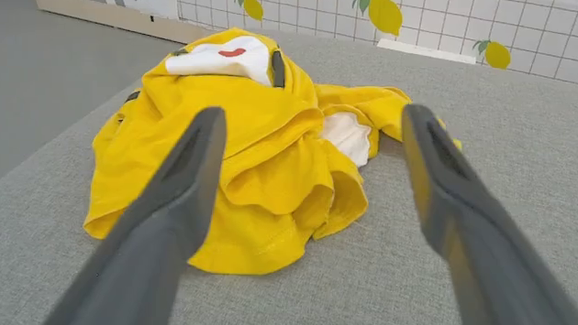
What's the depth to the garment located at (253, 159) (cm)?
The depth of the garment located at (253, 159) is 26.3 cm.
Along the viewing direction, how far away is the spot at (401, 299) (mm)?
The estimated depth of the spot at (401, 299) from the camera is 256 mm.
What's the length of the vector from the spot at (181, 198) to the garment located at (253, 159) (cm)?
distance from the spot at (181, 198) to the garment located at (253, 159) is roughly 17.8 cm
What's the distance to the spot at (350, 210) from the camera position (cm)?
Seen from the camera, the spot at (350, 210) lies at a depth of 28.8 cm.
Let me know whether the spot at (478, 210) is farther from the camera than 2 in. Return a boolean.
true
